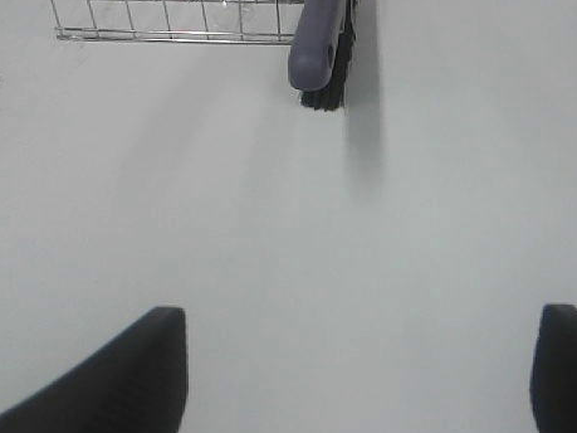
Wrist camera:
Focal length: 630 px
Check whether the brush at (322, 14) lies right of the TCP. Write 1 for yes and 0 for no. 0
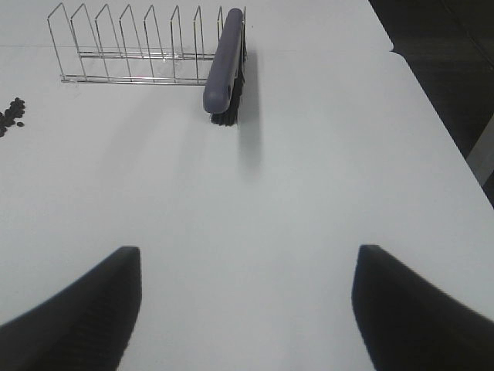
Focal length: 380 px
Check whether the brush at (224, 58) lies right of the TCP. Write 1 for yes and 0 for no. 0
